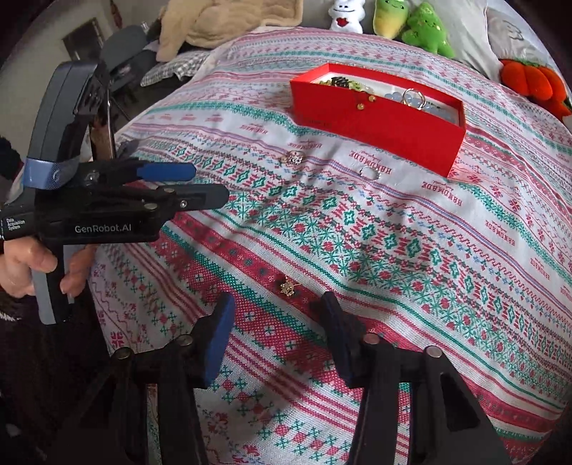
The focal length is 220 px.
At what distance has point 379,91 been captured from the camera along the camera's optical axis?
19.5cm

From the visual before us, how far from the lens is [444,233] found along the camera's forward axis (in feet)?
0.44

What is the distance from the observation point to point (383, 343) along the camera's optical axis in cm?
7.2

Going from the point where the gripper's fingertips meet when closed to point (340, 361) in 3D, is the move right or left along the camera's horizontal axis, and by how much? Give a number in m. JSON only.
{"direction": "right", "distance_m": 0.023}

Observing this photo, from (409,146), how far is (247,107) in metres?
0.20

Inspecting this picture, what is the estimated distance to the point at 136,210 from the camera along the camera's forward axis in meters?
0.10

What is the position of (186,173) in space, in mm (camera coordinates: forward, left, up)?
(195, 92, 67)

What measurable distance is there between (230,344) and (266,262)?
0.06m

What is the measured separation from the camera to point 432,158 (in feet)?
0.51

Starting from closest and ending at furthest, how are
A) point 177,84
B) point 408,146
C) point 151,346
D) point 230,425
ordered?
point 230,425 → point 151,346 → point 408,146 → point 177,84

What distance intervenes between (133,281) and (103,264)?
0.197ft

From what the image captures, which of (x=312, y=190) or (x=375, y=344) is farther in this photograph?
(x=312, y=190)

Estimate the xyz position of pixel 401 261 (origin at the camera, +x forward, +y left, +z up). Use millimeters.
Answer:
(128, -79, -13)

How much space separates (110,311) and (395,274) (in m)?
0.23

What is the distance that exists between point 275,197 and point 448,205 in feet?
0.48

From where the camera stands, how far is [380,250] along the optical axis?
0.14 m

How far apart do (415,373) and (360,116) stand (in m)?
0.21

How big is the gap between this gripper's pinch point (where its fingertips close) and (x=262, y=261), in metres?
0.03

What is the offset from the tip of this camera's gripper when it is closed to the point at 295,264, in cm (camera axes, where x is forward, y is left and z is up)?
(0.8, -0.8, 2.2)

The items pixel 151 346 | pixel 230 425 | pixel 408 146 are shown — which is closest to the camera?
pixel 230 425

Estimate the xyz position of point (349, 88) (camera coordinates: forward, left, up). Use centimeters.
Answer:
(19.8, -7.9, 17.6)

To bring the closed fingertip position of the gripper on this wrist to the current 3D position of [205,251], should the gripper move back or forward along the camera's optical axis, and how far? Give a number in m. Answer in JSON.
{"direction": "forward", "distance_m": 0.020}

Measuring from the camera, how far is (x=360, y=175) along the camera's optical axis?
17.8 centimetres

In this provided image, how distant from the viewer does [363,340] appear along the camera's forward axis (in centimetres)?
7.5

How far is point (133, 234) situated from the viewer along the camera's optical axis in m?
0.10

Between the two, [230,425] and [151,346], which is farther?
[151,346]

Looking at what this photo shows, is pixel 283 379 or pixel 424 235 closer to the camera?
pixel 283 379
